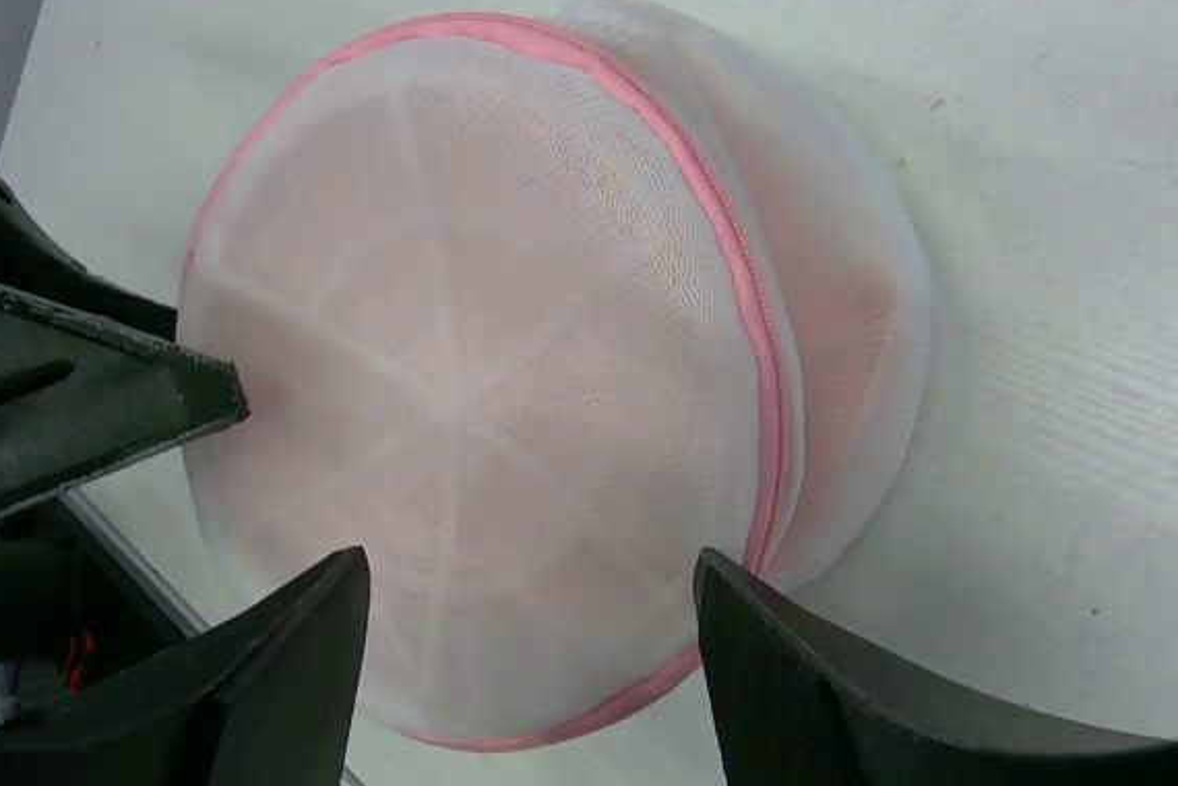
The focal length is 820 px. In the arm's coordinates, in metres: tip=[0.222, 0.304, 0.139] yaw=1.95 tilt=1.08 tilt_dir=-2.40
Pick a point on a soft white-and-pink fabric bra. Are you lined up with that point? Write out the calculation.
Soft white-and-pink fabric bra: pixel (497, 315)
Going straight down, the gripper lands at: (552, 548)
Offset right in the picture: about -0.007 m
Offset up in the picture: about 0.045 m
Picture right, in the arm's axes = (cos(yaw), sin(yaw)) = (cos(1.95), sin(1.95)) = (-0.370, 0.929)
Picture up, in the arm's axes = (-sin(yaw), cos(yaw)) = (-0.929, -0.370)
Move = offset right * picture right + offset up * picture up = -0.007 * (-0.370, 0.929) + 0.045 * (-0.929, -0.370) = (-0.039, -0.023) m
New position = tip + move = (0.222, 0.304) + (-0.039, -0.023) = (0.183, 0.281) m
Distance to move = sqrt((-0.039)^2 + (-0.023)^2) = 0.045 m
Lined up (within 0.02 m)? 0.045 >= 0.02, so no
